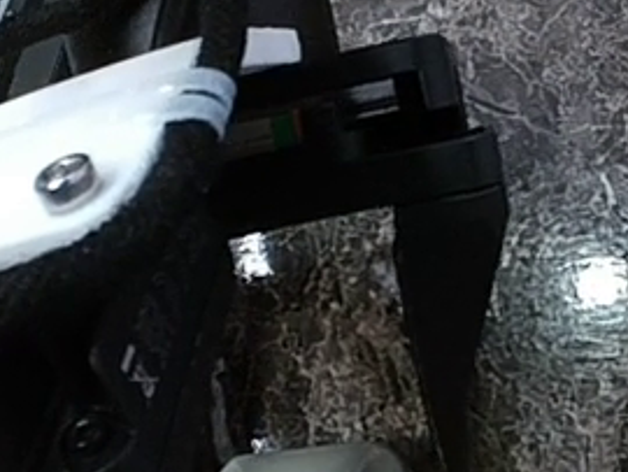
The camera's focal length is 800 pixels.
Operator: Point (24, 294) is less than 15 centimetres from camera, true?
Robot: Yes
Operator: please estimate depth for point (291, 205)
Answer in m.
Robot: Roughly 0.139 metres
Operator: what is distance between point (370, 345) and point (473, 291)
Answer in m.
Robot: Roughly 0.075 metres
